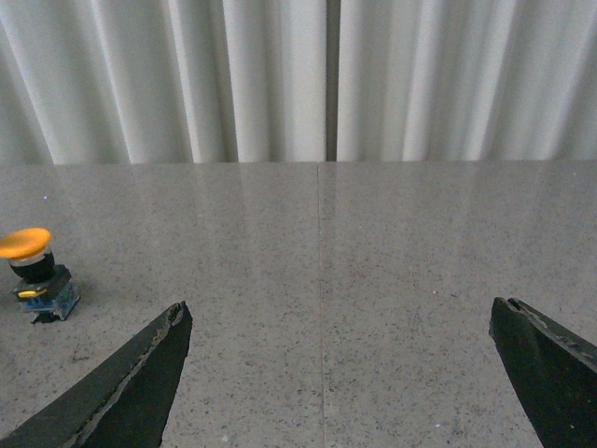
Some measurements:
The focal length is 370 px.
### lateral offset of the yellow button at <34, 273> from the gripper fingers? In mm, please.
222 millimeters to the left

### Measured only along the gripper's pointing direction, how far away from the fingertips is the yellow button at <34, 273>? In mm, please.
about 162 millimeters

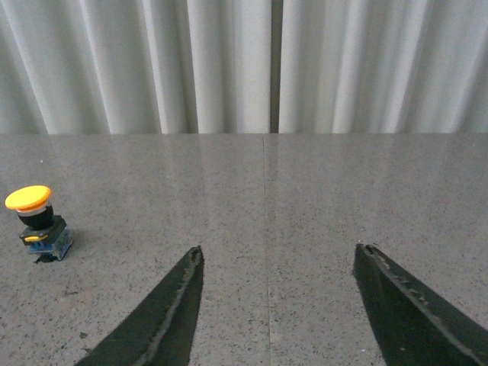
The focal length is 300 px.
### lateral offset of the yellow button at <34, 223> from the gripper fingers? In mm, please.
217 millimeters to the left

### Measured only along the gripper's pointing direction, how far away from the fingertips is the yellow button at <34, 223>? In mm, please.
about 164 millimeters

